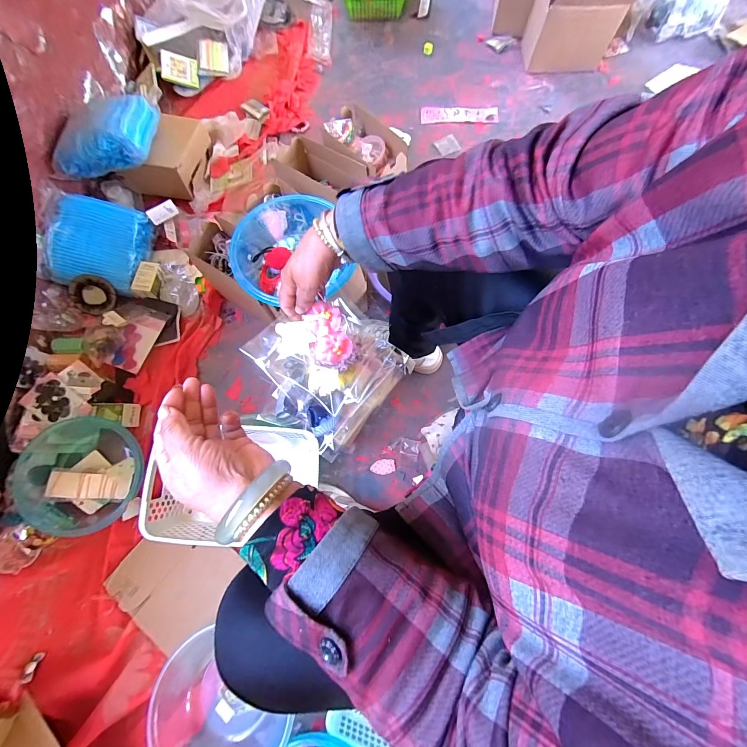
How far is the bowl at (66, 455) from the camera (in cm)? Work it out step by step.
Endpoints: (6, 478), (143, 478)
Real size ≈ 28.1 cm
Apparent size = 143 − 6 = 137 px
Focal length ≈ 340 px
Depth = focal length × real size / apparent size = 340 × 28.1 / 137 = 69.7 cm
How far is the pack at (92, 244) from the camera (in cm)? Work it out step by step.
Endpoints: (44, 235), (152, 253)
Real size ≈ 27.0 cm
Apparent size = √((152 − 44)² + (253 − 235)²) = 109 px
Depth = focal length × real size / apparent size = 340 × 27.0 / 109 = 84.2 cm
